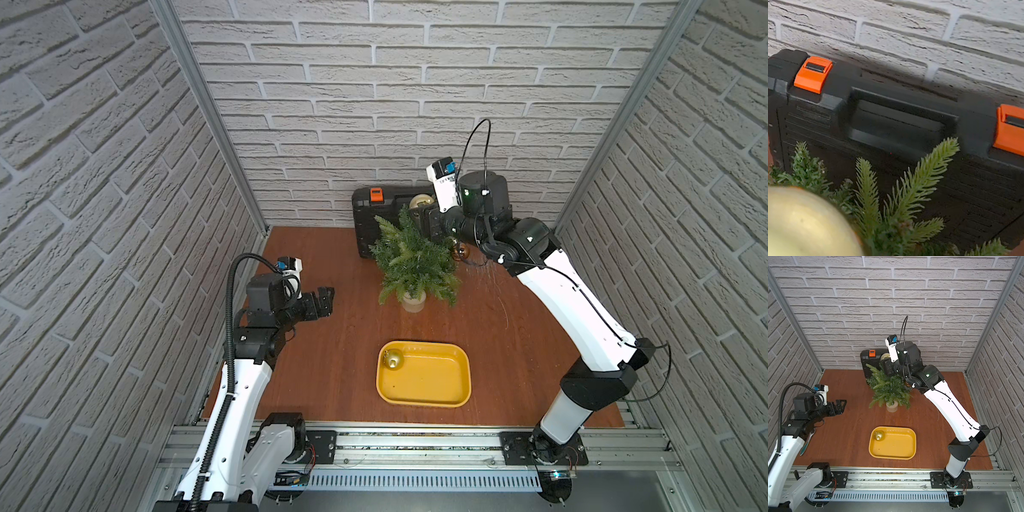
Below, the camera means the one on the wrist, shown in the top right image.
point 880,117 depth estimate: 15.4 inches
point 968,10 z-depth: 18.4 inches
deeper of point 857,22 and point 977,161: point 857,22
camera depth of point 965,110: 14.6 inches
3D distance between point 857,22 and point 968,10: 6.7 inches
